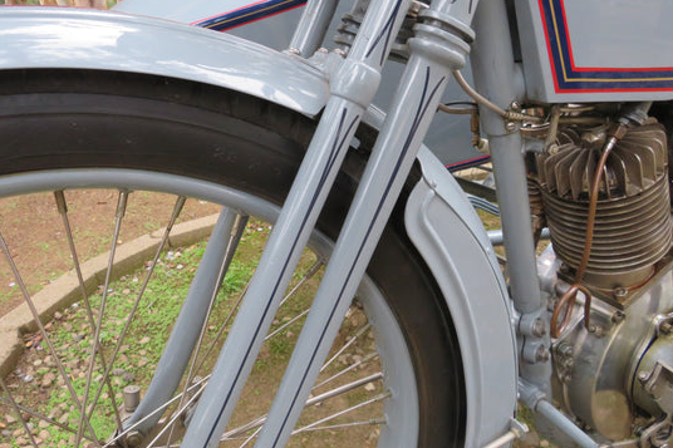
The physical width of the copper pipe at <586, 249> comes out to 0.6 cm.
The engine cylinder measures 12.3 cm across.
